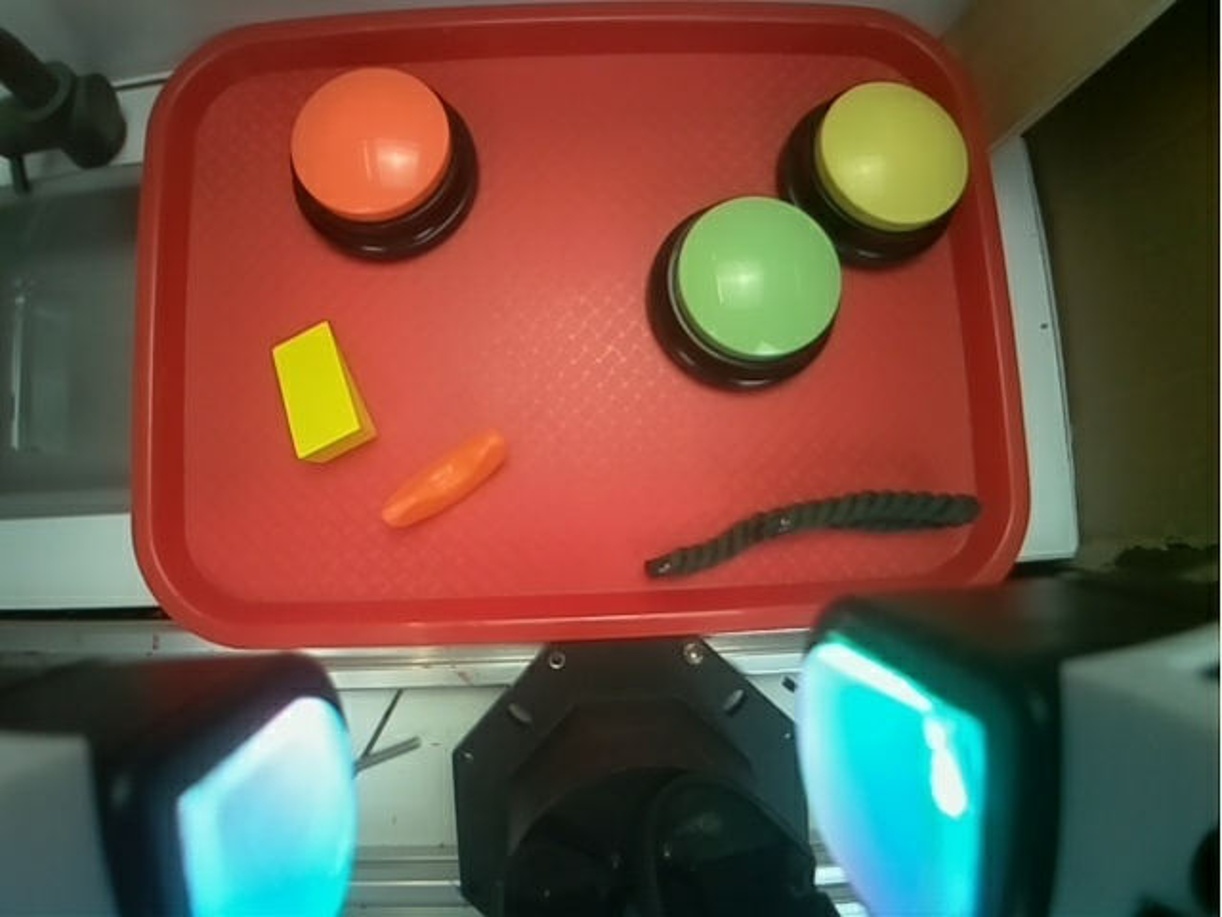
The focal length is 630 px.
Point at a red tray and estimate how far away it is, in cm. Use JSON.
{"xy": [575, 211], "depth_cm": 30.1}
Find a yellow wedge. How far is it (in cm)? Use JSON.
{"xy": [319, 390], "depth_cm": 28.2}
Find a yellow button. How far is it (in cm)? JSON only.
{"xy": [890, 159], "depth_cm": 27.2}
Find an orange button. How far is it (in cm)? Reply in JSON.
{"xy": [375, 151], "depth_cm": 26.7}
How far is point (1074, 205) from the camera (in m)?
0.294
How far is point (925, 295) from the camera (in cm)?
30.3
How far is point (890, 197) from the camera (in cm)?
27.3
